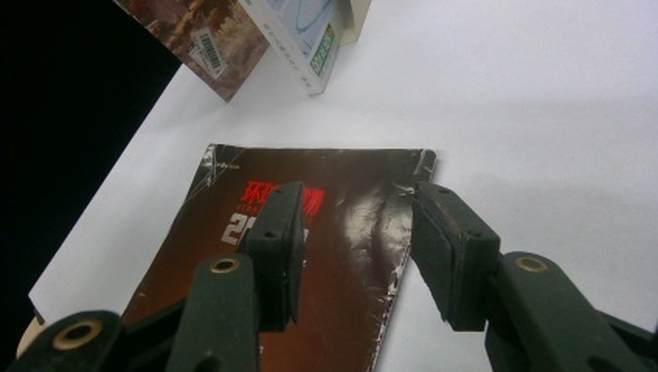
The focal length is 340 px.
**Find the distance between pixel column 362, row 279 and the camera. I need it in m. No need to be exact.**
0.17 metres

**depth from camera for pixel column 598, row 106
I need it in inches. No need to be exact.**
6 inches

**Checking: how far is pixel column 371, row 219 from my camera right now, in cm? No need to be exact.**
19 centimetres

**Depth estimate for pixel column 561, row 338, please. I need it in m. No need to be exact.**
0.05 metres

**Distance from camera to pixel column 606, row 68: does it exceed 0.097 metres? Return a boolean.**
true

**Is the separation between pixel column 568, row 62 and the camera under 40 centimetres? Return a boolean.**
true

